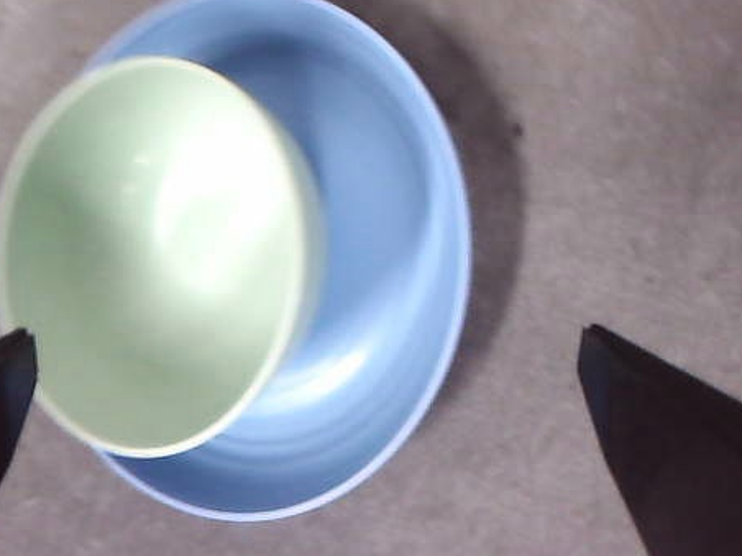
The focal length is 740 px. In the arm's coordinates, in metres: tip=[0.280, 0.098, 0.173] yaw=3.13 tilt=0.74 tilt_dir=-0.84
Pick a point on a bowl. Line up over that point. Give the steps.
Bowl: at (153, 250)
Spot straight below the gripper: (541, 321)
Gap right in the picture ≈ -0.159 m
Gap up in the picture ≈ 0.026 m
Picture right, in the arm's axes = (cos(yaw), sin(yaw)) = (cos(3.13), sin(3.13)) = (-1.000, 0.012)
Picture up, in the arm's axes = (-sin(yaw), cos(yaw)) = (-0.012, -1.000)
Move = gap right × picture right + gap up × picture up = -0.159 × (-1.000, 0.012) + 0.026 × (-0.012, -1.000) = (0.159, -0.028) m
Goal = tip + move = (0.280, 0.098) + (0.159, -0.028) = (0.439, 0.070) m
Length of the move = √(0.159² + (-0.028)²) = 0.161 m
Already lined up (within 0.02 m)? 0.161 ≥ 0.02, so no
